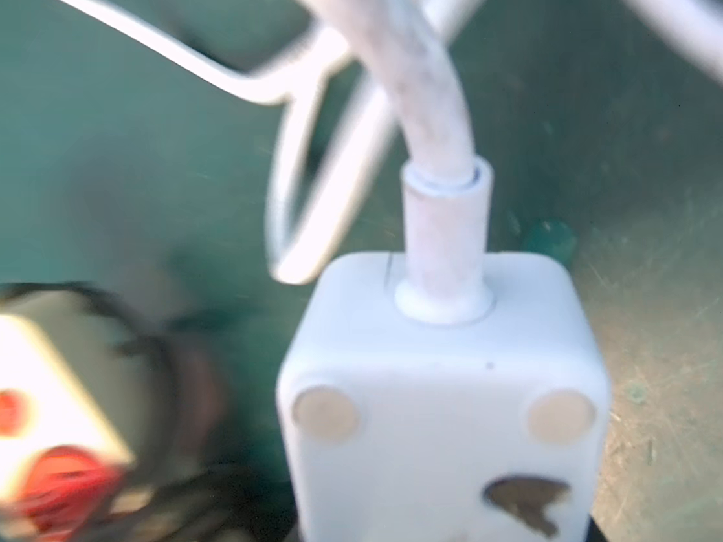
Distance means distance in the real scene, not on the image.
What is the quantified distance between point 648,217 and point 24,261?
289 mm

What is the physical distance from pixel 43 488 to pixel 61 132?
0.453 feet

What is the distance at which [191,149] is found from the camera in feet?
0.621

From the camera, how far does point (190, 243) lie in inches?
7.98

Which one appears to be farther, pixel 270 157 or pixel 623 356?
pixel 270 157

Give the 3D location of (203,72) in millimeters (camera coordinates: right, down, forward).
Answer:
(-57, -69, 176)

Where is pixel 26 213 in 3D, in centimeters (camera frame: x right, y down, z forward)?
(-16.1, -2.6, 24.6)

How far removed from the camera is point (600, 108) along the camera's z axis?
119 millimetres

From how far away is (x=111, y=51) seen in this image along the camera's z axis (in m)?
0.195

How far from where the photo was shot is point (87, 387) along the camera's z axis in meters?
0.171

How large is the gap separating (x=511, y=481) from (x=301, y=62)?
137 millimetres

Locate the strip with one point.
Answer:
(445,444)

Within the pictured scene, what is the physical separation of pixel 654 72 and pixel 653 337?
0.075 metres

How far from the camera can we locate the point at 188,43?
0.581 ft

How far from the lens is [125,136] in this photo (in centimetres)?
20.3

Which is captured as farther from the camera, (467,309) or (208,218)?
(208,218)

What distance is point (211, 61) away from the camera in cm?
17.3

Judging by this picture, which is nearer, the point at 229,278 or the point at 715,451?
the point at 715,451
